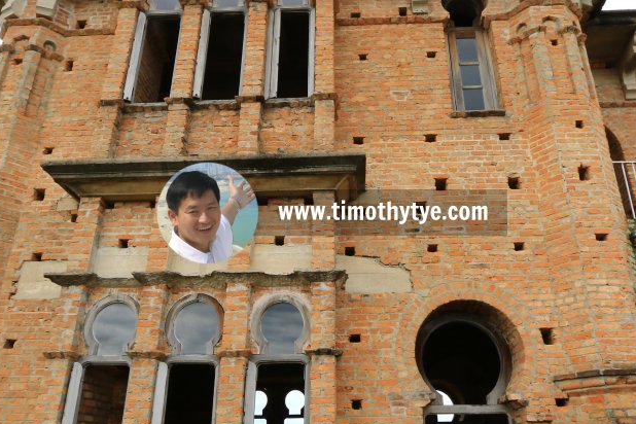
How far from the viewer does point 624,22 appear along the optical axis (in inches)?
400

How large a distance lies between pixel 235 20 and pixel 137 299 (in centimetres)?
583

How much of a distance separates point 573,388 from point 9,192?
8544mm

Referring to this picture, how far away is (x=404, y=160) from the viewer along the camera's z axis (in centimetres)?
828

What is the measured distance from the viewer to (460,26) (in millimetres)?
10495

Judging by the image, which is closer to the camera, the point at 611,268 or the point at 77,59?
the point at 611,268

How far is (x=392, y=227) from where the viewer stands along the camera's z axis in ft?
25.5

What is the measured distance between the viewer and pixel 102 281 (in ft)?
23.8

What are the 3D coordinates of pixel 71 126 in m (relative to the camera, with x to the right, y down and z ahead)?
(-4.14, -1.45, 9.03)

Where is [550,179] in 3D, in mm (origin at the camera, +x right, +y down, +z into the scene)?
(3451, -481, 7774)

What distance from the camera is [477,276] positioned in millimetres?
7375

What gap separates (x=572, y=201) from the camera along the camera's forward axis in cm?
744

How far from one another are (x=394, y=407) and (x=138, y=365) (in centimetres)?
328

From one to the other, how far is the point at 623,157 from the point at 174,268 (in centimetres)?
875

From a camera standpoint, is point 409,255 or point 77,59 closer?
point 409,255

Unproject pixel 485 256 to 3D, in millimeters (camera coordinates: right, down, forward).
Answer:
(2392, 640, 7493)

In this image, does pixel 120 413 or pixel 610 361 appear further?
pixel 120 413

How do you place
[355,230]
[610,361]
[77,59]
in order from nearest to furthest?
[610,361]
[355,230]
[77,59]

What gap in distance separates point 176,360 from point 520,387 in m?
4.48

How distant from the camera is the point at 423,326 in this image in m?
7.53

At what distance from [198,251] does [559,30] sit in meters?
6.88

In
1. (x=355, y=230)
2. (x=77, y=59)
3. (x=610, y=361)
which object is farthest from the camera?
(x=77, y=59)

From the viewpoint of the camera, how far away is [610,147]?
10.8m
